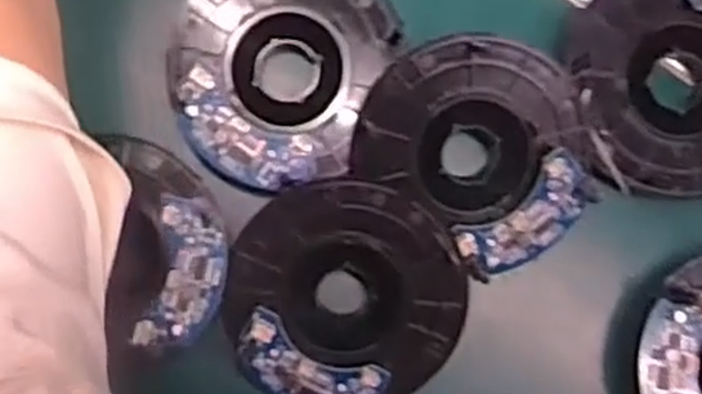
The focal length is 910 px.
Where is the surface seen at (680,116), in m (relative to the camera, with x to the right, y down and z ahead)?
(0.146, -0.036, 0.411)

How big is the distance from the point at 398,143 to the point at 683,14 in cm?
13.6

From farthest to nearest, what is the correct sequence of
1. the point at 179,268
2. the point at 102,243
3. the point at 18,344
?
the point at 179,268, the point at 102,243, the point at 18,344

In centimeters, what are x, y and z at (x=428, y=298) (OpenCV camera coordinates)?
(3.3, 4.3, 39.0)

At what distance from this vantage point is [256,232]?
381 mm

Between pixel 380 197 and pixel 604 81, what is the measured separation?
11.1cm

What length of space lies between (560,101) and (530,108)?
14 mm

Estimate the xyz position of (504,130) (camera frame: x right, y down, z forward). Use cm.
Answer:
(6.6, -2.9, 39.5)

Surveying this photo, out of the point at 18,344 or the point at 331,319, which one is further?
the point at 331,319

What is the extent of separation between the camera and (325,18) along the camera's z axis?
1.297 feet

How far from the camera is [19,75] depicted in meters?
0.249

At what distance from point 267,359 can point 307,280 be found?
0.038 metres

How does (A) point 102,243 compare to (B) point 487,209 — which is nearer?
(A) point 102,243

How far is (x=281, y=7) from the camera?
39.4 centimetres

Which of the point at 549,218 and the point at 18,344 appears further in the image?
the point at 549,218

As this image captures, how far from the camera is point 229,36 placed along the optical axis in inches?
15.32

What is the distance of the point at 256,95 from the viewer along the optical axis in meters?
0.394

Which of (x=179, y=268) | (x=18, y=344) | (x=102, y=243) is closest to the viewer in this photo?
(x=18, y=344)

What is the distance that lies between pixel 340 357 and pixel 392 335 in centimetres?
2.4

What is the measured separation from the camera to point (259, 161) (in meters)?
0.384

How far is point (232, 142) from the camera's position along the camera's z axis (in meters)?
0.382

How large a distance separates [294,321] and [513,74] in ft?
0.459

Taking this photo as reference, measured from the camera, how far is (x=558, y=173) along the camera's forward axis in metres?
0.390
